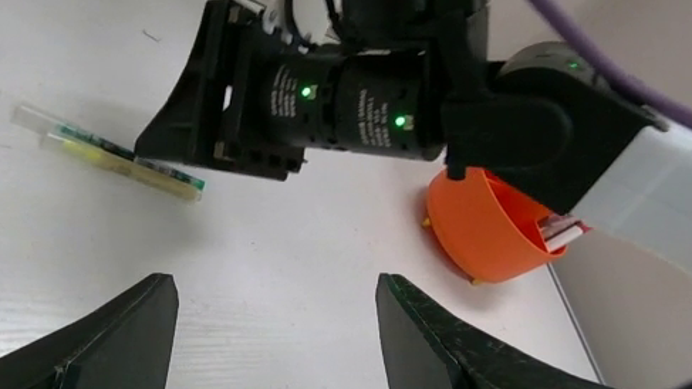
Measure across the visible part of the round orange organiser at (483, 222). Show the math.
Real size: about 14.1 cm
Opposite edges: (439, 173), (534, 268)
Size in pixels = sqrt((534 - 439)^2 + (268 - 173)^2) = 134 px
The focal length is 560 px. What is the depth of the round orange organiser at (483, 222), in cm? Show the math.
Distance = focal length * real size / size in pixels = 560 * 14.1 / 134 = 58.9 cm
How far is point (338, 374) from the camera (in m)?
0.440
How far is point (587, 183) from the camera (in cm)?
24.8
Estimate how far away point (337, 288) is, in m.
0.487
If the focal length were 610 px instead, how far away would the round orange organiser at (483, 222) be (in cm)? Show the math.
Distance = focal length * real size / size in pixels = 610 * 14.1 / 134 = 64.2 cm
